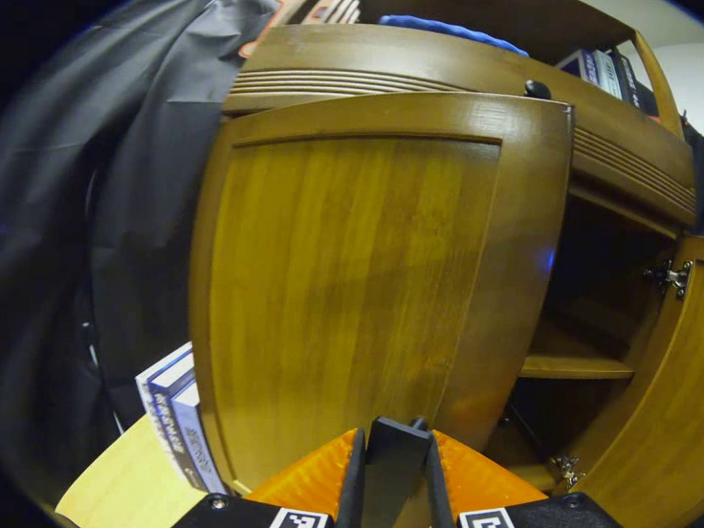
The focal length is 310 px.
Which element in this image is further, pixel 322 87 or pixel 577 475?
pixel 577 475

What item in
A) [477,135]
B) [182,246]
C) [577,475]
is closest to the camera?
[477,135]

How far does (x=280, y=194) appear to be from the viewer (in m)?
0.20

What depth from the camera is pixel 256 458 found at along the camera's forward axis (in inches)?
9.81

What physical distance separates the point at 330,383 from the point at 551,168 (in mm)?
189

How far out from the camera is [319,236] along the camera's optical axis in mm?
188

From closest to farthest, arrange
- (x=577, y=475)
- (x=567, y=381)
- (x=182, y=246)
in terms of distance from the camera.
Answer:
(x=577, y=475) → (x=567, y=381) → (x=182, y=246)

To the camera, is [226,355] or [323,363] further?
[226,355]

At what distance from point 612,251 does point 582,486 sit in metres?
0.43

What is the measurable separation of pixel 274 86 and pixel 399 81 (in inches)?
4.23

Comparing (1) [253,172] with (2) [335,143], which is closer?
(2) [335,143]

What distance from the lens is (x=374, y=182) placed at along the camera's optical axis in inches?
6.53

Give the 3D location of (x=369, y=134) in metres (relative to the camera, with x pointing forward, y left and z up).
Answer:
(0.163, -0.008, 0.085)

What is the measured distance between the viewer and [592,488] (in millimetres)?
213

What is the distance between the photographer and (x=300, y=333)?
0.20 meters

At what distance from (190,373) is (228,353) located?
17.1 cm

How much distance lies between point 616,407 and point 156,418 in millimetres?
638

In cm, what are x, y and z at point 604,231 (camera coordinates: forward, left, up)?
(34.7, -37.6, 6.8)

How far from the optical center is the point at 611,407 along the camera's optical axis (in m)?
0.26

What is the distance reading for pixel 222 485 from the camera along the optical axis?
33.7 centimetres

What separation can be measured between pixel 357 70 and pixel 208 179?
16.7cm

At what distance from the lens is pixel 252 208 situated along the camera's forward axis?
0.722 ft

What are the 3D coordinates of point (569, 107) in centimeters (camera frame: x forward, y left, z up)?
(9.8, -9.5, 8.7)
